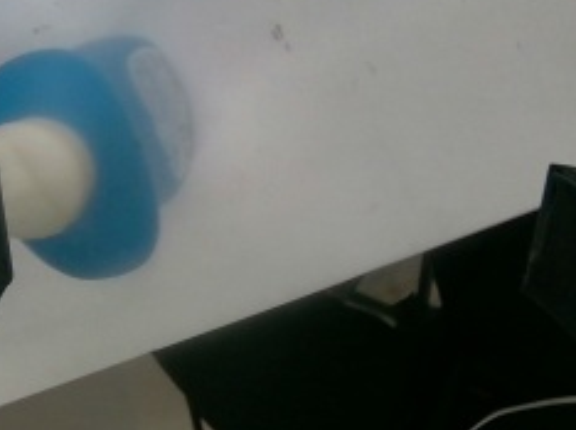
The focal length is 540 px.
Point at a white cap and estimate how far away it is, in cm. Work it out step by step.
Pixel: (40, 151)
Opposite edges: (5, 125), (69, 222)
Apparent size = √((69 − 5)² + (222 − 125)²) = 116 px
Physical size ≈ 3.2 cm
Depth = focal length × physical size ÷ apparent size = 540 × 3.2 ÷ 116 = 14.9 cm
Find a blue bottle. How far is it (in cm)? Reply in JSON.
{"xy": [82, 126], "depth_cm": 15.8}
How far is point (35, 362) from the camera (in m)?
0.37
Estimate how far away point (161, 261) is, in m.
0.35
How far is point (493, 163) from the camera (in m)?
0.33
